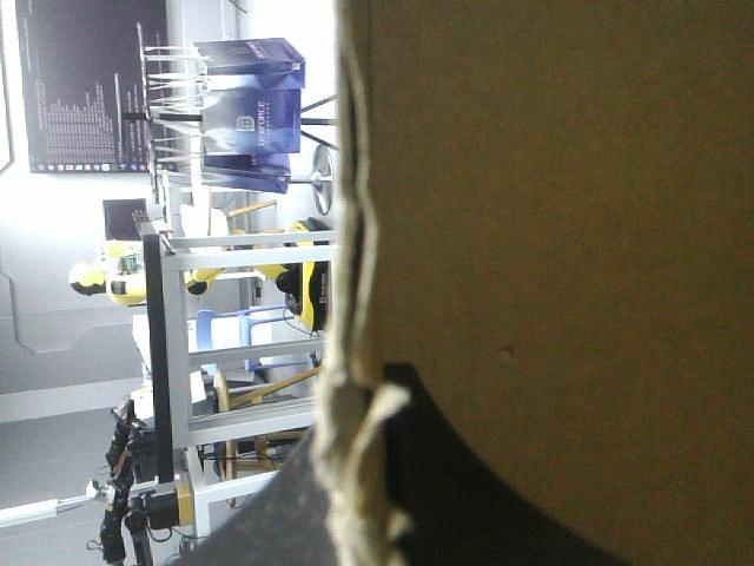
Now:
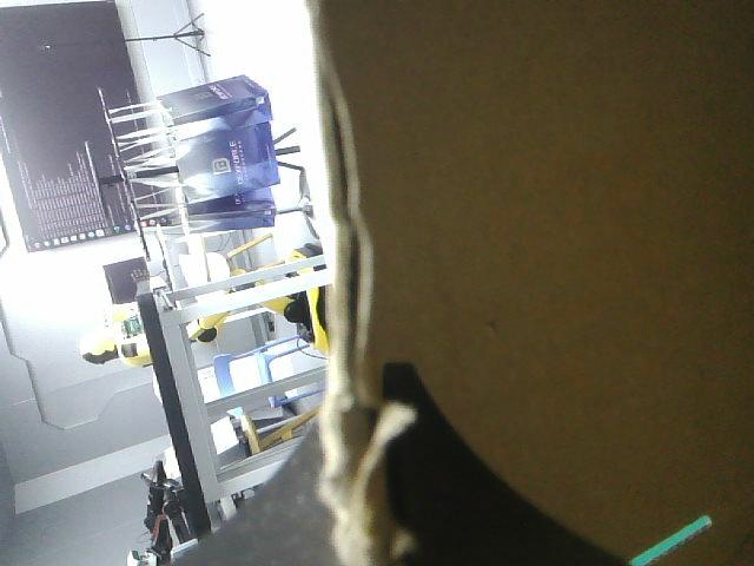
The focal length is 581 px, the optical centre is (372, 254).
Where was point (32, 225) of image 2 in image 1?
[39, 147]
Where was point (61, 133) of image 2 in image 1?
[87, 60]
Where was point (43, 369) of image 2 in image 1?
[25, 290]
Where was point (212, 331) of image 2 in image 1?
[202, 285]
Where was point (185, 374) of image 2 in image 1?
[176, 321]
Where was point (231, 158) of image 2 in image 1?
[256, 118]
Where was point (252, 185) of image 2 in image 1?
[272, 149]
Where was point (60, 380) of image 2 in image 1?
[42, 304]
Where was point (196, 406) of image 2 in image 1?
[180, 354]
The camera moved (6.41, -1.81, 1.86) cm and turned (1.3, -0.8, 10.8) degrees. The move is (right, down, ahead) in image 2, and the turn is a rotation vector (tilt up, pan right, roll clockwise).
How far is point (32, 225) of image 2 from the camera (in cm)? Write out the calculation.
Same point in image 1: (39, 147)
Lens distortion: small
Corrected for the turn = (39, 147) rotated by (-1.3, 0.8, -10.8) degrees = (38, 224)
Disparity in x = 38 - 32 = 6 px, too small to triangulate
Depth by eye ≈ 493.7 cm
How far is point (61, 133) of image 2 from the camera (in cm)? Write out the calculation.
Same point in image 1: (87, 60)
Lens distortion: small
Corrected for the turn = (87, 60) rotated by (-1.3, 0.8, -10.8) degrees = (69, 131)
Disparity in x = 69 - 61 = 8 px, too small to triangulate
Depth by eye ≈ 497.9 cm
